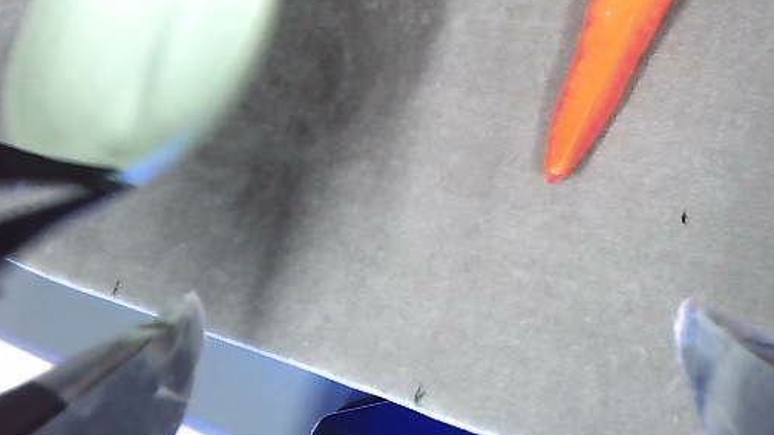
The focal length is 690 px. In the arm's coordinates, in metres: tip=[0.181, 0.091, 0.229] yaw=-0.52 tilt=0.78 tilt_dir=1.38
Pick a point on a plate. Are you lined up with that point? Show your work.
Plate: pixel (150, 6)
Spot straight below the gripper: (584, 398)
Gap right in the picture ≈ -0.226 m
Gap up in the picture ≈ 0.213 m
Picture right, in the arm's axes = (cos(yaw), sin(yaw)) = (cos(-0.52), sin(-0.52)) = (0.868, -0.497)
Picture up, in the arm's axes = (-sin(yaw), cos(yaw)) = (0.497, 0.868)
Move = gap right * picture right + gap up * picture up = -0.226 * (0.868, -0.497) + 0.213 * (0.497, 0.868) = (-0.090, 0.297) m
Target = tip + move = (0.181, 0.091) + (-0.090, 0.297) = (0.091, 0.388) m
Length of the move = sqrt((-0.090)^2 + 0.297^2) = 0.310 m
Lined up (within 0.02 m)? 0.310 >= 0.02, so no
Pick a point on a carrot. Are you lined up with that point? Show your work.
Carrot: pixel (613, 43)
Spot straight below the gripper: (584, 398)
Gap right in the picture ≈ 0.030 m
Gap up in the picture ≈ 0.168 m
Picture right, in the arm's axes = (cos(yaw), sin(yaw)) = (cos(-0.52), sin(-0.52)) = (0.868, -0.497)
Picture up, in the arm's axes = (-sin(yaw), cos(yaw)) = (0.497, 0.868)
Move = gap right * picture right + gap up * picture up = 0.030 * (0.868, -0.497) + 0.168 * (0.497, 0.868) = (0.110, 0.131) m
Target = tip + move = (0.181, 0.091) + (0.110, 0.131) = (0.291, 0.222) m
Length of the move = sqrt(0.110^2 + 0.131^2) = 0.171 m
Lined up (within 0.02 m)? 0.171 >= 0.02, so no
